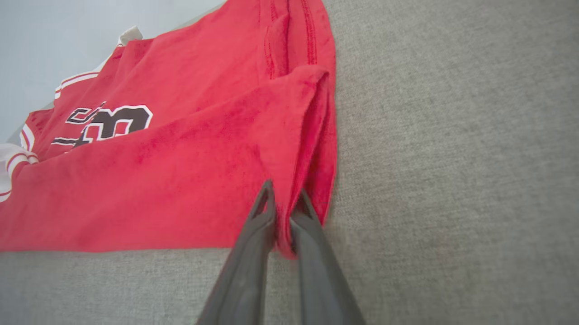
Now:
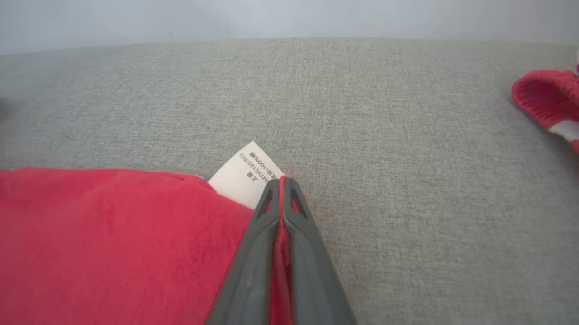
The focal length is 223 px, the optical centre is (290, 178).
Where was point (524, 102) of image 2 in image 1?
out of view
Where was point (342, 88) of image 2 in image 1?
out of view
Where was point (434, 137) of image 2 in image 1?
out of view
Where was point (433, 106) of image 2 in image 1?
out of view
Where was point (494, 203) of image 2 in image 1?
out of view
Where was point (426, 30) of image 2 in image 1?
out of view
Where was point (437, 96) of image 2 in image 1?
out of view
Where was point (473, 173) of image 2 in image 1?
out of view
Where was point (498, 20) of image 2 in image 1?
out of view
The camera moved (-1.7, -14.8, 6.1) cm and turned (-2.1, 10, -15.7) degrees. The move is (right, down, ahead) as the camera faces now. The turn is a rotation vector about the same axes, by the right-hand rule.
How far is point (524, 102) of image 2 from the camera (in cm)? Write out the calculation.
Match in image 1: out of view, so can't triangulate
Depth ≈ 13.7 cm
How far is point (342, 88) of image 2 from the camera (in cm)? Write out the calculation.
Match in image 1: out of view, so can't triangulate
Depth ≈ 16.0 cm
